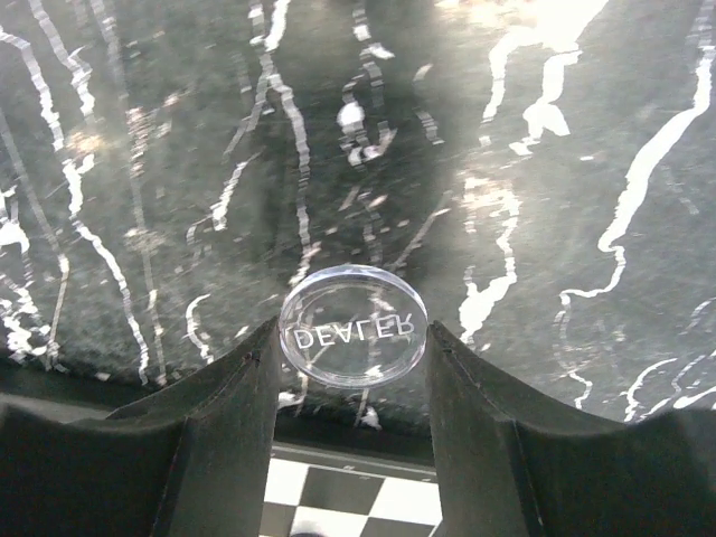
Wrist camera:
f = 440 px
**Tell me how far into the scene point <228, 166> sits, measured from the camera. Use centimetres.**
About 14.0 centimetres.

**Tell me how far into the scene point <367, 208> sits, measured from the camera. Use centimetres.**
About 14.7 centimetres.

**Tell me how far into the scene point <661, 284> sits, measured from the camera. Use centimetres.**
About 15.9 centimetres.

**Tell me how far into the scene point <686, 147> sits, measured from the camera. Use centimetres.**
About 13.1 centimetres.

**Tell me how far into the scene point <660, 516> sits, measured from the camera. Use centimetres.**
About 3.7 centimetres.

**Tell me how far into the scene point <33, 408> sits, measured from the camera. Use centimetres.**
About 17.8 centimetres.

